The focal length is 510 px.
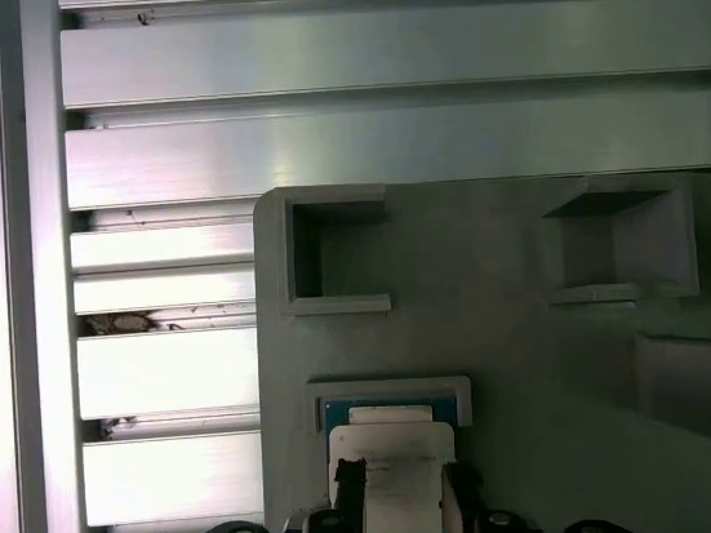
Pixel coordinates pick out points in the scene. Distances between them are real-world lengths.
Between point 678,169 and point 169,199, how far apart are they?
199mm

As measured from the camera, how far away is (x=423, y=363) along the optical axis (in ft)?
0.609

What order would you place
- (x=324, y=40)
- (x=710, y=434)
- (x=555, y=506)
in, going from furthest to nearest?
(x=324, y=40) → (x=555, y=506) → (x=710, y=434)

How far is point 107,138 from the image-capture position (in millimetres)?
201

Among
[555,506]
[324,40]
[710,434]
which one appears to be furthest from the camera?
[324,40]

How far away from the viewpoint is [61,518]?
0.624 feet

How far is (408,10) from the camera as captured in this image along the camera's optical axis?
0.666ft

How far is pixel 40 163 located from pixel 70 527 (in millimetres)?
138

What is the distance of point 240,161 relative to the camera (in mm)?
199

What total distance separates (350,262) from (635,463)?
13.1cm

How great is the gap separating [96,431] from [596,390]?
19.0 centimetres

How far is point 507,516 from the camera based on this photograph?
4.29 inches

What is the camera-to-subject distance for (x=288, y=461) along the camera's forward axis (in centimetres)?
18.3

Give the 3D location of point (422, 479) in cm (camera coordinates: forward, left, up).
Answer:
(16.8, -2.3, -7.2)

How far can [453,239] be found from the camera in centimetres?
18.9

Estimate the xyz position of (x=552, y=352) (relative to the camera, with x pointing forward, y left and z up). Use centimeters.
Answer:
(18.5, -7.3, -3.2)

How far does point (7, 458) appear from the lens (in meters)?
0.191

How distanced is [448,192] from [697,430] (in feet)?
0.379

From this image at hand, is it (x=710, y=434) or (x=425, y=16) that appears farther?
(x=425, y=16)

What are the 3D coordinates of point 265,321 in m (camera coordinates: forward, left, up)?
(0.188, 0.033, -0.020)

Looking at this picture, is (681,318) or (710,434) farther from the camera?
(681,318)

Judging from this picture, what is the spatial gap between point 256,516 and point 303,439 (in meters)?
0.036

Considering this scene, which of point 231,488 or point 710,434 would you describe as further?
point 231,488
